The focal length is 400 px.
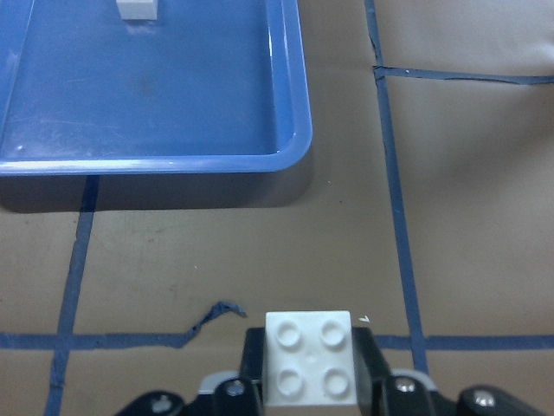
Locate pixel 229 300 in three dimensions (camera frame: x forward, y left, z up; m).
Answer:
(0.282, 0.034, -0.064)

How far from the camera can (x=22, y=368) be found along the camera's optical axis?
25.4 centimetres

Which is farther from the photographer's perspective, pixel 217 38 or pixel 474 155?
pixel 217 38

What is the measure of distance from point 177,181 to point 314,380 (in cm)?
21.2

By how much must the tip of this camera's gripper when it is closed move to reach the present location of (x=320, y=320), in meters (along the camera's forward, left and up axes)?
(-0.011, -0.004, 0.016)

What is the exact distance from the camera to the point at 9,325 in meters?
0.263

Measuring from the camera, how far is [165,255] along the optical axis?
0.951 feet

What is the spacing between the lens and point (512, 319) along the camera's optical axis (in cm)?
29.4

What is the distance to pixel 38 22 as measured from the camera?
0.363 meters

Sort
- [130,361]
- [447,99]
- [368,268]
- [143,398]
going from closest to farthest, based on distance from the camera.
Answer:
1. [143,398]
2. [130,361]
3. [368,268]
4. [447,99]

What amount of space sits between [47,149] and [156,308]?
0.155 m

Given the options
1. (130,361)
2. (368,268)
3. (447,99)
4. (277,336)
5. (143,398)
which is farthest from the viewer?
(447,99)

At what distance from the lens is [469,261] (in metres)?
0.308

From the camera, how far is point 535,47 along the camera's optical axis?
15.91 inches

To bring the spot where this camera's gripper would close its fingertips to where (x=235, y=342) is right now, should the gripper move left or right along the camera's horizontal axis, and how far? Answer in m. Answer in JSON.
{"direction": "left", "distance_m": 0.041}

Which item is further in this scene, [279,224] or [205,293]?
[279,224]

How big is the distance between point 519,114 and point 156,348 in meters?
0.365

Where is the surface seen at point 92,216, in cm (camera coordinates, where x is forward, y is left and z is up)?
(29.6, 13.7, -0.6)

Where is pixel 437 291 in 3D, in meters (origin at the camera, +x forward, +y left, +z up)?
(0.297, -0.117, -0.062)

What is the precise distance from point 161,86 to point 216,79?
0.157ft

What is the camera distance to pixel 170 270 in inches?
11.27

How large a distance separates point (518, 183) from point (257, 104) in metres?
0.232

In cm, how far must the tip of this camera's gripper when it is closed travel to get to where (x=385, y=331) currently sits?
14.1

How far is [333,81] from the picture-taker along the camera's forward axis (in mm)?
366

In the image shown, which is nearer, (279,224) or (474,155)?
(279,224)

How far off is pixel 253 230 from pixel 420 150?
0.160m

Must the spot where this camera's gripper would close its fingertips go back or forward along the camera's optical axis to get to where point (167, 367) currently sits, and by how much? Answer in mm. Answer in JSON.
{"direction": "forward", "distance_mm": 102}
